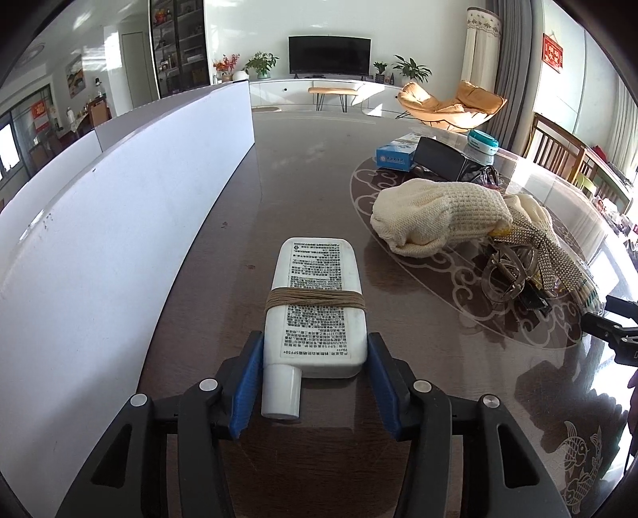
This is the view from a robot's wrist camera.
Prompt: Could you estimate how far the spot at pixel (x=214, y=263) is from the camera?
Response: The camera is 16.3 cm from the spot at pixel (x=214, y=263).

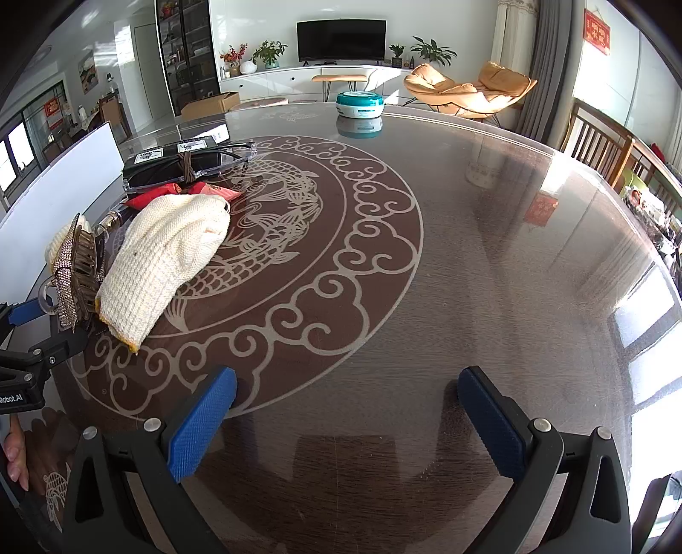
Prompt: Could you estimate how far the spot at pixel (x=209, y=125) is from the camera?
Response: The camera is 37.0 cm from the spot at pixel (x=209, y=125).

